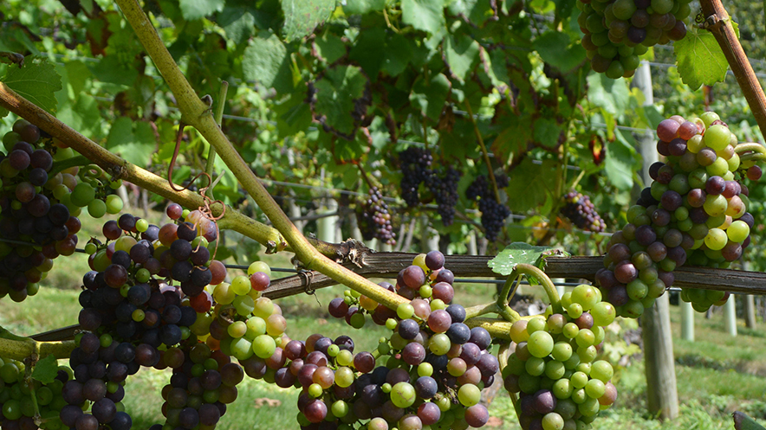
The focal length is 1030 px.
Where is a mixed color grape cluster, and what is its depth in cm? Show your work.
Pixel: (681, 219)
Edge pixels: (633, 314), (723, 123)
Size in pixels = sqrt((723 - 633)**2 + (314 - 123)**2) = 211 px
Real size ~ 12.6 cm
Depth = focal length * real size / size in pixels = 1030 * 12.6 / 211 = 61.5 cm
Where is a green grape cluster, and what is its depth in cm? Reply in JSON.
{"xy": [561, 370], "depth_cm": 56.3}
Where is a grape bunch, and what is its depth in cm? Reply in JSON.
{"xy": [383, 413], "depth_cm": 54.8}
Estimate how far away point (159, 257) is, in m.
0.544
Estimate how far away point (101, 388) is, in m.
0.548
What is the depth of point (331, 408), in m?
0.561
